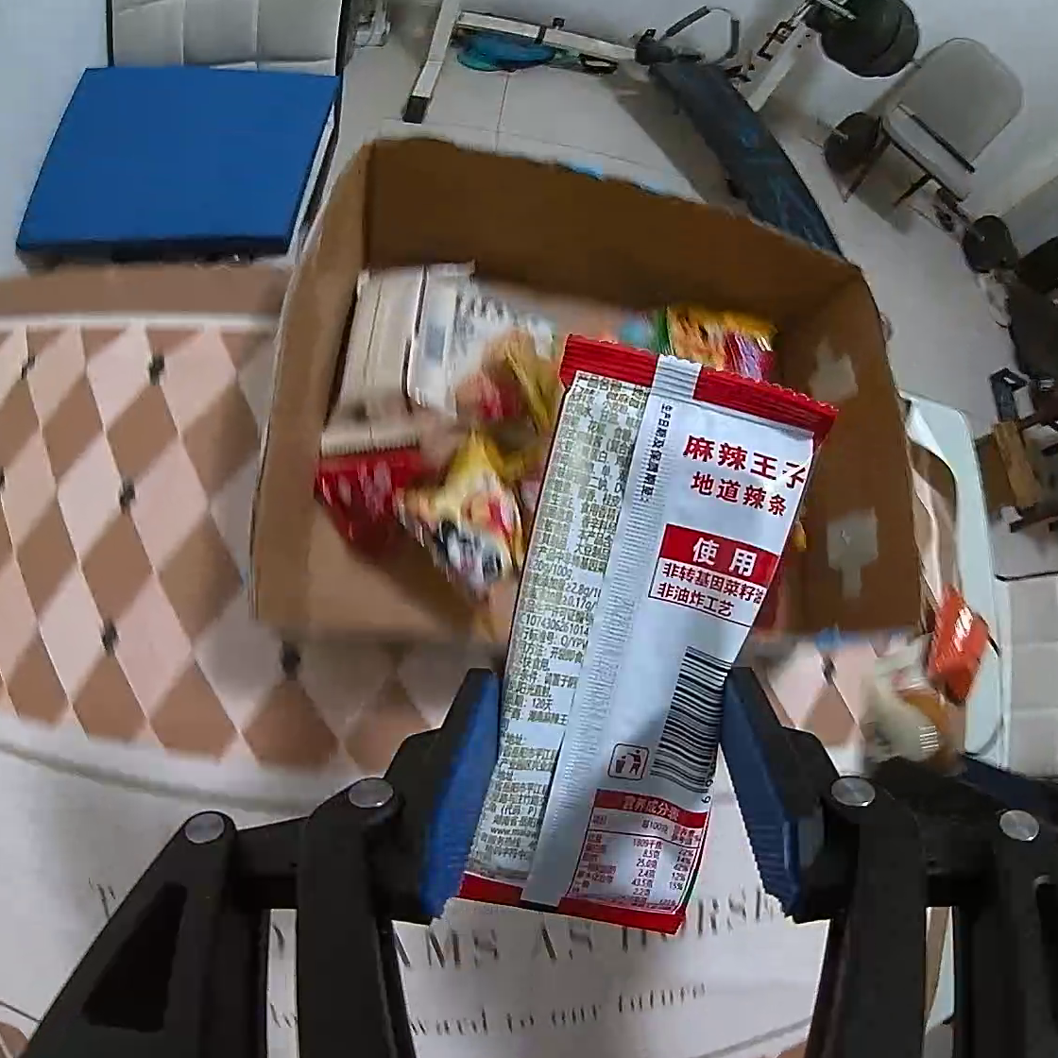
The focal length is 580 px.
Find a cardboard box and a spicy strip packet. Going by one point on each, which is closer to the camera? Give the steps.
Cardboard box: at (377, 209), depth ≈ 28.6 cm
Spicy strip packet: at (652, 606), depth ≈ 11.9 cm
Comparison: 11.9 < 28.6
Closer to the camera: spicy strip packet
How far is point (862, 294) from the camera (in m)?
0.351
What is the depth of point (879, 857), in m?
0.063
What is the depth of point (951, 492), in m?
0.483
